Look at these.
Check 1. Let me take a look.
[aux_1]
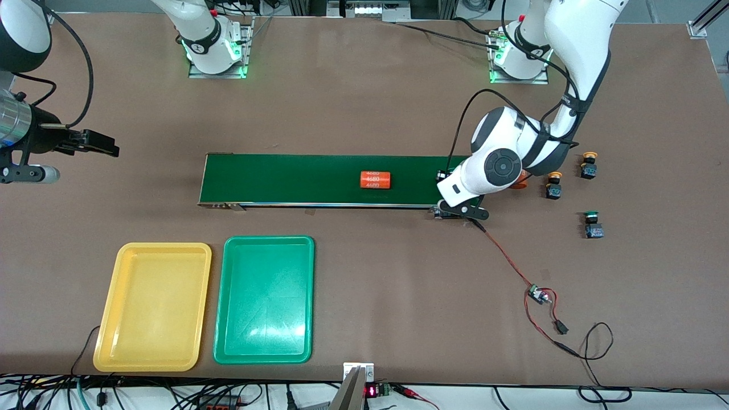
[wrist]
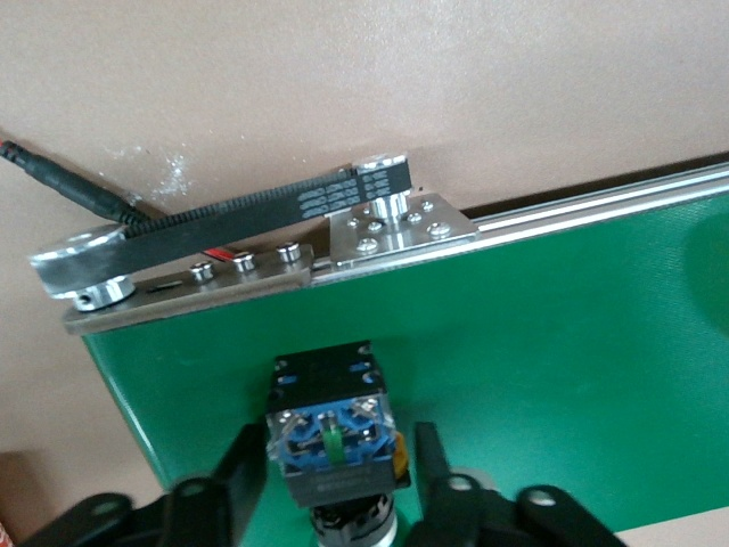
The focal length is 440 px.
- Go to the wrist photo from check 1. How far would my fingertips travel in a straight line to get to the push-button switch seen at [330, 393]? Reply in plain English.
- 0.046 meters in a straight line.
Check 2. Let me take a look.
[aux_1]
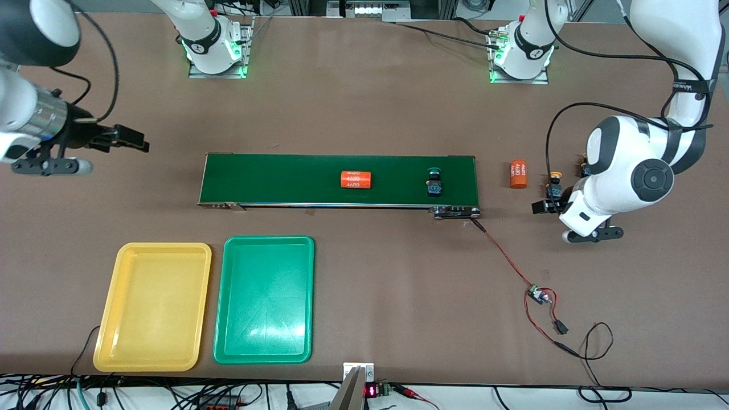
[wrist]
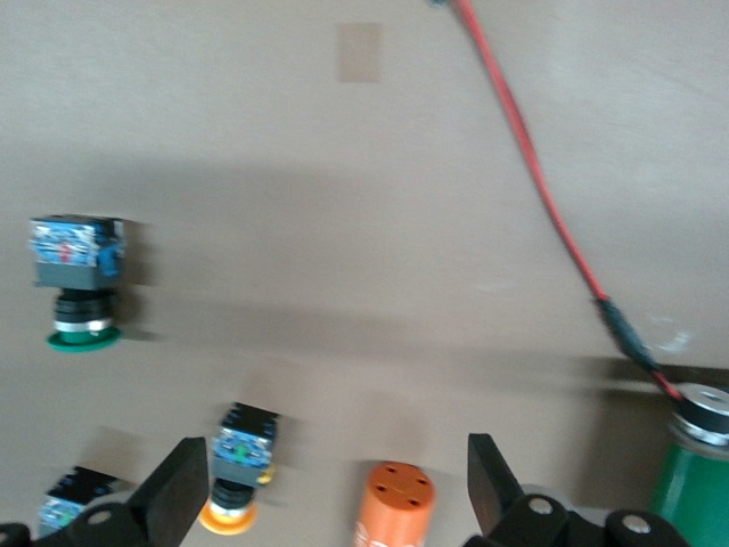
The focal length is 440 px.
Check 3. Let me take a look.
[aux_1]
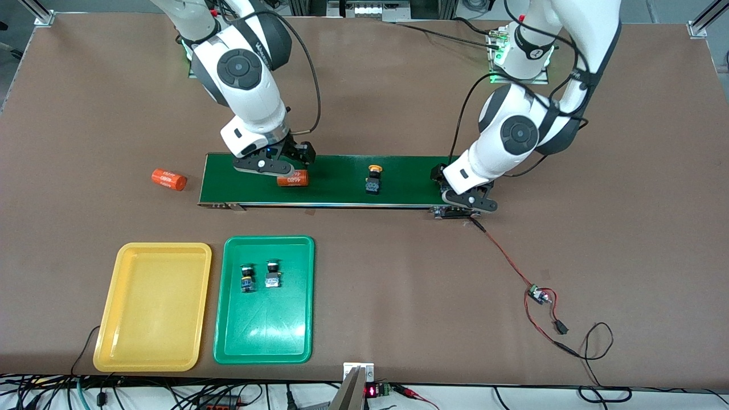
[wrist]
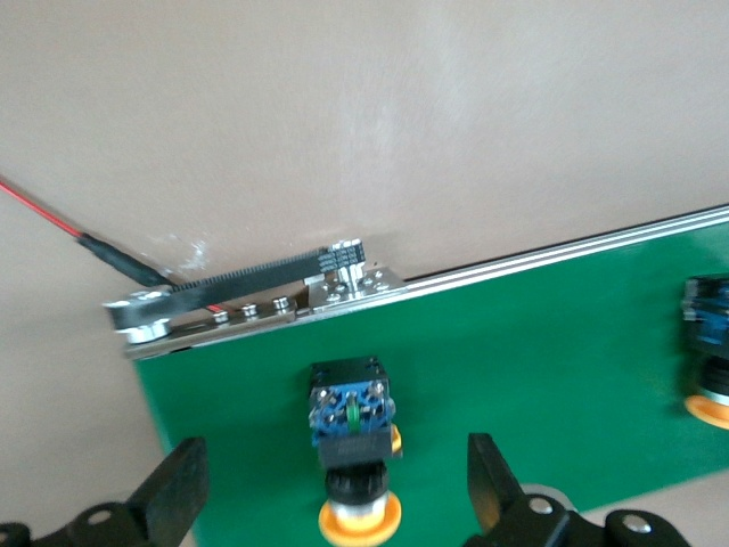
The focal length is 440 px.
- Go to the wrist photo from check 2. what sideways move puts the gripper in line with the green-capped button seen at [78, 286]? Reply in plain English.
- Probably 0.156 meters left.
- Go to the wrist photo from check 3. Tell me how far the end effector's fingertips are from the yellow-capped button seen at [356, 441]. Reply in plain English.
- 0.022 meters from the fingertips.
